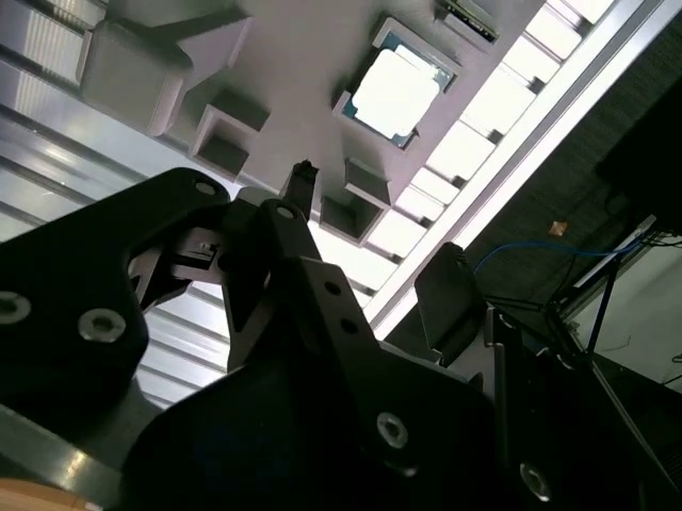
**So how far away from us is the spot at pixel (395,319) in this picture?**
37.5 centimetres

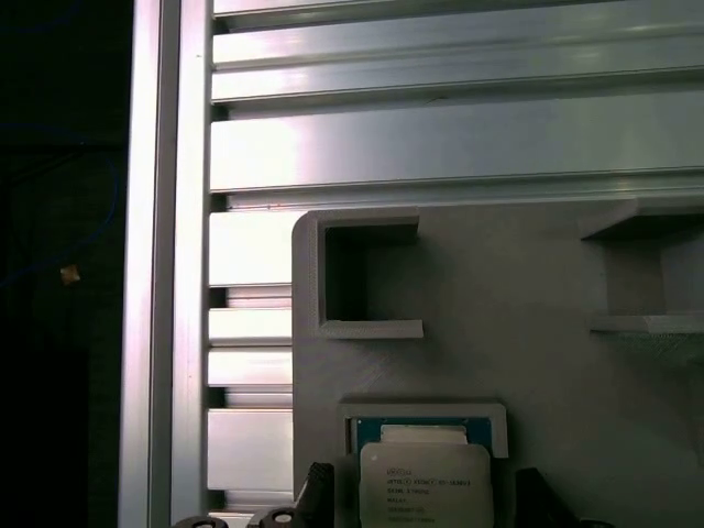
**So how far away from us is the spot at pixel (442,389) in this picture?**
13.3 centimetres

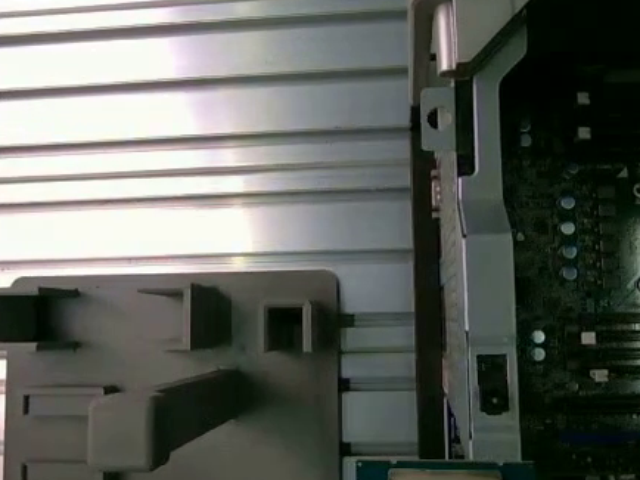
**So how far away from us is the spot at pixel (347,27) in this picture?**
38.4 centimetres

